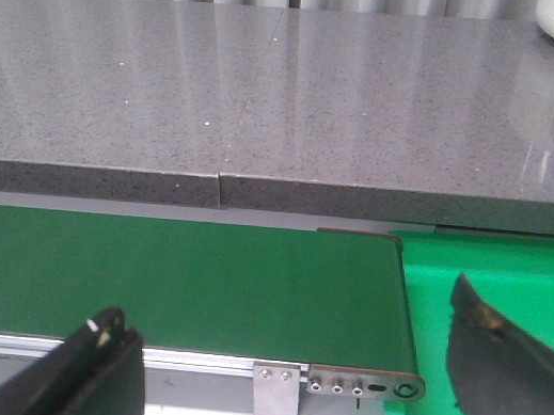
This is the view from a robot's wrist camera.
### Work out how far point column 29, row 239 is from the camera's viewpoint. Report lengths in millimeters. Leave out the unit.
474

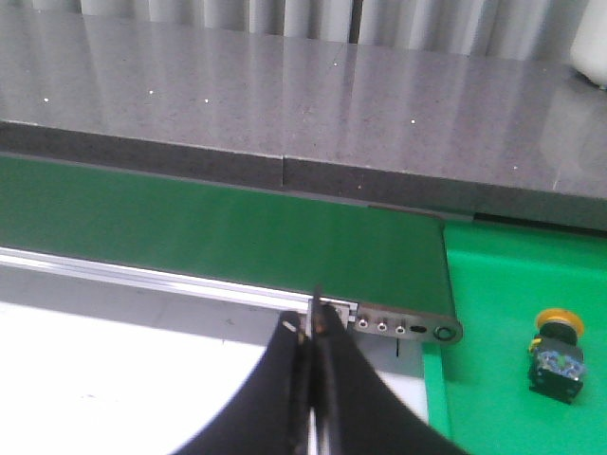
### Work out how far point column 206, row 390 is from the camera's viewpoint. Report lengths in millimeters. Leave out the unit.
379

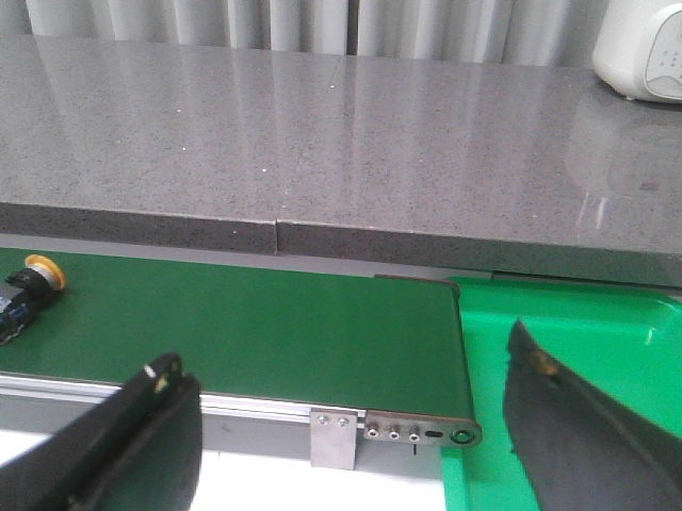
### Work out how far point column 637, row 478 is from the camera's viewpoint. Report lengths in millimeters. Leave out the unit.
67

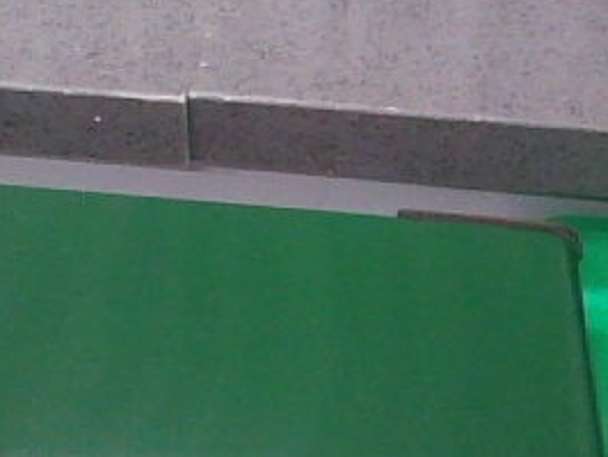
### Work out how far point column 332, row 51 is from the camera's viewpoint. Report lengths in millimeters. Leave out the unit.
561

